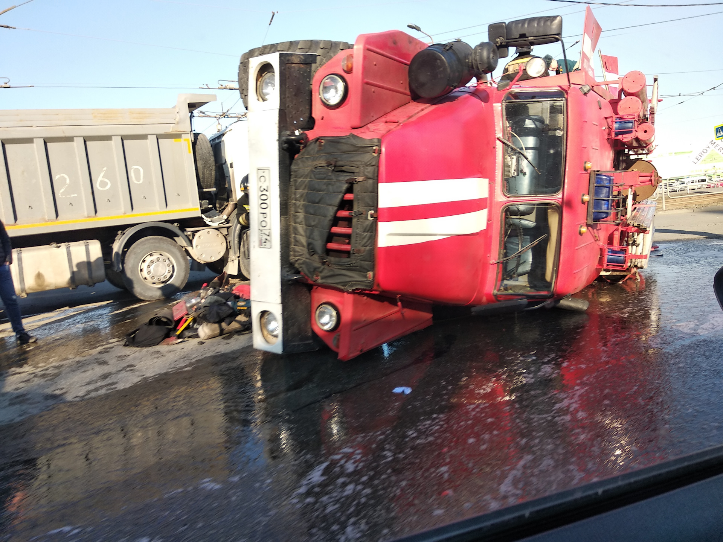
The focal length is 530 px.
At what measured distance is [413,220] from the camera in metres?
4.04

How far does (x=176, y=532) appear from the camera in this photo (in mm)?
2477

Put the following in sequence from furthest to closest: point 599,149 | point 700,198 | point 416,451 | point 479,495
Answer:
1. point 700,198
2. point 599,149
3. point 416,451
4. point 479,495

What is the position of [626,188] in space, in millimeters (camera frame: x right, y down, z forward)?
(3080, -955, 6172)

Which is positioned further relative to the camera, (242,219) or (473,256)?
(242,219)

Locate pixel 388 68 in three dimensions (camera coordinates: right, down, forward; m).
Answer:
(0.23, -1.73, 4.54)

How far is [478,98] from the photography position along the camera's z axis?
15.3 ft

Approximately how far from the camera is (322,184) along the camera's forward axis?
410 centimetres

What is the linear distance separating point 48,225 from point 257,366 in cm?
590

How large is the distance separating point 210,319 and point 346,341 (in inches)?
86.5

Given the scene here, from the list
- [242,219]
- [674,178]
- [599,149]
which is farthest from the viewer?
[674,178]

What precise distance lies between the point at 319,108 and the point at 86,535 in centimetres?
344

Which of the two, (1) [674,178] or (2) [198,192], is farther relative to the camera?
(1) [674,178]

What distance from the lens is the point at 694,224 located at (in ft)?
47.0

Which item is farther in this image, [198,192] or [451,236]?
[198,192]

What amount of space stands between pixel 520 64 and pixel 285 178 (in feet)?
10.9

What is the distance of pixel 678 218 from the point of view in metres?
16.7

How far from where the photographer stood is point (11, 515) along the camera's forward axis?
108 inches

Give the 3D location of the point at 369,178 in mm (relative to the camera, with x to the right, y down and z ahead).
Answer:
(57, -681, 3902)

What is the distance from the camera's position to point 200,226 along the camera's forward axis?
1025 cm

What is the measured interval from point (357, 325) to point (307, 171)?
1319 millimetres

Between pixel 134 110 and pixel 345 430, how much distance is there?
314 inches

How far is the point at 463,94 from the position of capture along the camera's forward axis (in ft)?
15.3
